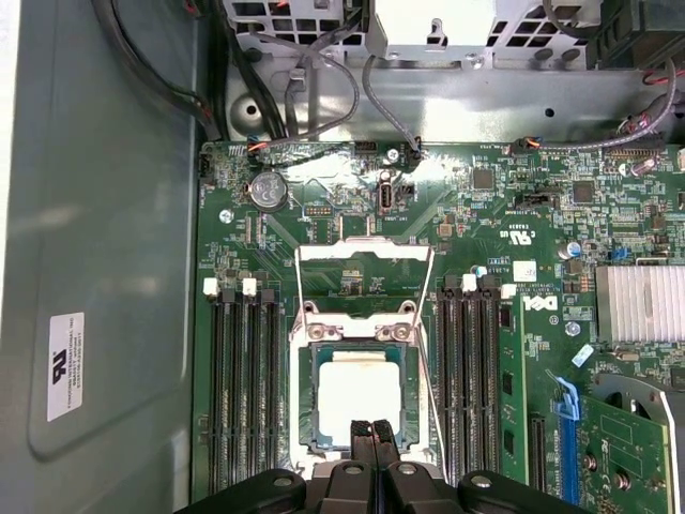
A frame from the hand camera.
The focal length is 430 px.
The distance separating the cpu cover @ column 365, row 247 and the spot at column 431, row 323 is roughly 7.6 cm.
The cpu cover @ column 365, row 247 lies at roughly 18.4 cm from the camera.
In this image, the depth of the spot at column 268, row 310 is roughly 23.1 cm.
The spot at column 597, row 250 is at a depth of 24.1 cm.
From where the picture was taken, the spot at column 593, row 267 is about 24.0 cm away.
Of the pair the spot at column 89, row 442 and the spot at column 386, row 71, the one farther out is the spot at column 386, row 71.
